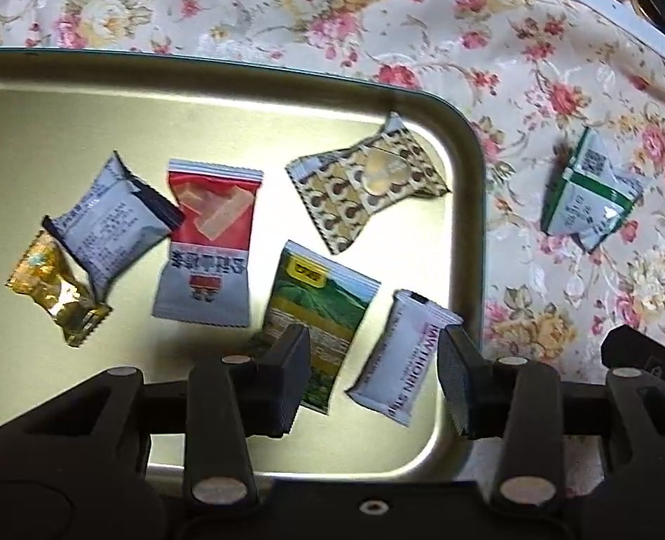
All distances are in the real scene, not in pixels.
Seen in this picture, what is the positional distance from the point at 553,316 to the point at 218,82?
22.5 centimetres

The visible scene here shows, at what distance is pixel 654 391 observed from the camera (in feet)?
0.268

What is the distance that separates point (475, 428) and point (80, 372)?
0.207 m

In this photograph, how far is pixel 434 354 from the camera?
0.836 feet

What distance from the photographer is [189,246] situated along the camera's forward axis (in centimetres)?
24.1

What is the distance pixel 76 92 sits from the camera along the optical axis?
0.797 feet

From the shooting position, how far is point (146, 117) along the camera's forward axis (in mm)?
249

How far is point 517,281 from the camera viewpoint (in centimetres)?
27.8

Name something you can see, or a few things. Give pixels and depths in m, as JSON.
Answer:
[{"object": "brown patterned packet", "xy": [371, 185], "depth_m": 0.249}, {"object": "green packet", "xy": [321, 312], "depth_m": 0.250}, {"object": "white packet", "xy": [406, 361], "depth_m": 0.253}, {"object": "gold metal tray", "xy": [20, 122], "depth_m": 0.238}]

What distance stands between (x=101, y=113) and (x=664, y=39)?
1.184 ft

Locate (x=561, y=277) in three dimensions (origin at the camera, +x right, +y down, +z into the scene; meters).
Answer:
(0.132, 0.006, 0.282)

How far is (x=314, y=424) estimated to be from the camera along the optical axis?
0.843 ft

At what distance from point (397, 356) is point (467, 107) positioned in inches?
5.62

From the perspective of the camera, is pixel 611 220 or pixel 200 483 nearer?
pixel 200 483

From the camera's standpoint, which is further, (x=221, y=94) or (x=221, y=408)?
(x=221, y=94)

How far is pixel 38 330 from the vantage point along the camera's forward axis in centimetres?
23.5

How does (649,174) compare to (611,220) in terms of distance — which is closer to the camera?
(611,220)

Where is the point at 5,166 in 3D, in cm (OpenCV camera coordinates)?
(-17.6, -5.0, 23.6)
